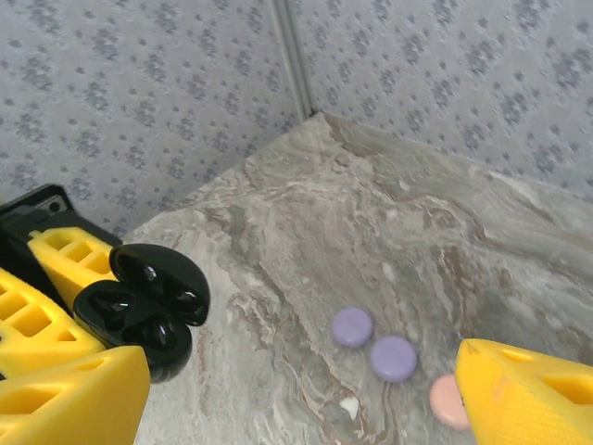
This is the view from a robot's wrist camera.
<question>whats closer to the camera point (208, 375) or point (491, 171)
Reply in plain English.</question>
<answer>Depth-wise, of point (208, 375) and point (491, 171), the nearer is point (208, 375).</answer>
<question>Measure point (77, 375) to point (243, 267), straight line. Roughly is fine. Reply in plain English.</question>
<answer>The distance from point (77, 375) to point (243, 267) is 486 mm.</answer>
<question>For this image, determine the depth of point (527, 387). Roughly is fine. Reply in plain English.</question>
<answer>Along the camera's viewing axis, point (527, 387) is 66 mm out.</answer>
<question>Check whether point (496, 269) lies at a greater depth than point (129, 71). Yes or no?</question>
<answer>No</answer>
<question>Estimate the camera's range to point (77, 375). Roughly is fine. Reply in plain English.</question>
<answer>Relative to the camera, point (77, 375) sits at a depth of 74 mm.</answer>
<question>Measure point (496, 269) to point (527, 387), straight line. Roughly is fine. Reply in plain English.</question>
<answer>The distance from point (496, 269) to point (527, 387) is 432 mm.</answer>
<question>What is the true 3D distance from point (129, 71) to point (208, 375)? Roughly is fine. Reply in plain English.</question>
<answer>Taking depth into account, point (129, 71) and point (208, 375) are 537 mm apart.</answer>
<question>Checking: how far is point (243, 267) from my camera right now? Roughly is fine. Reply in plain English.</question>
<answer>The camera is separated from point (243, 267) by 557 mm.</answer>
